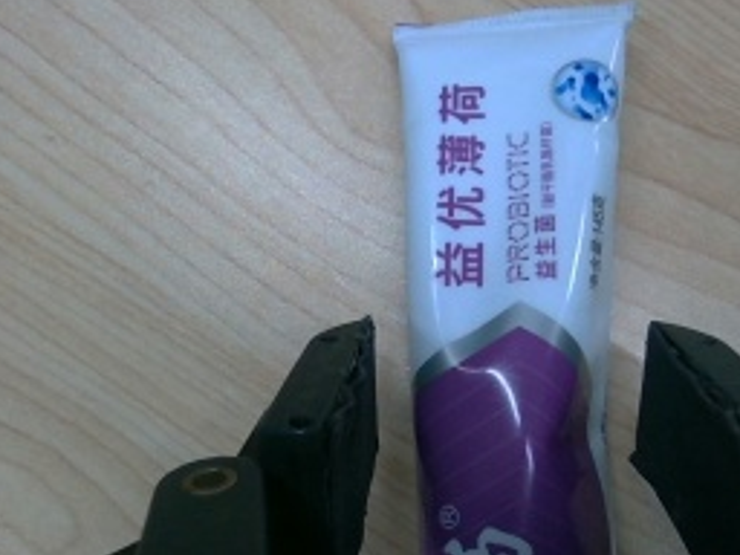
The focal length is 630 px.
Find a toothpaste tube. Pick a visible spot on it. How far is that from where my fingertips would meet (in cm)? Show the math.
Where the fingertips would meet: pixel (505, 365), depth ≈ 11.2 cm
Toothpaste tube: pixel (510, 76), depth ≈ 11.2 cm
Forward = object depth − fingertip depth = 11.2 − 11.2 = 0.0 cm
Right of the fingertips ≈ 0.1 cm
Down from the fingertips ≈ -5.1 cm
Straight-line distance = √(forward² + right² + down²) = √(0.0² + 0.1² + (-5.1)²) = 5.1 cm
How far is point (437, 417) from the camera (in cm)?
9.7
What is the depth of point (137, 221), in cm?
12.4
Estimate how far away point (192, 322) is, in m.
0.12
